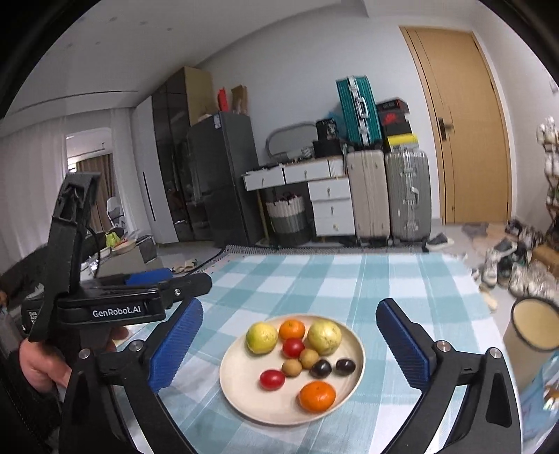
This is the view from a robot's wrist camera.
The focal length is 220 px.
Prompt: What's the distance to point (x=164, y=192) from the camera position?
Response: 2.62 m.

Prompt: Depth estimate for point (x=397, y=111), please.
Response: 1.35 m.

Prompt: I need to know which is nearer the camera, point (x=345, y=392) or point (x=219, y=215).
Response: Point (x=345, y=392).

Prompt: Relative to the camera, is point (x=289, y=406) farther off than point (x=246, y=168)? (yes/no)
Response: No.

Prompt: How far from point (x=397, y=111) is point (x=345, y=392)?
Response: 1.87 m.

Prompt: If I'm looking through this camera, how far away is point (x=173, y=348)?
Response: 0.08 m.

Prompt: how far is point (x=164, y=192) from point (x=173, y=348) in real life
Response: 3.17 m.

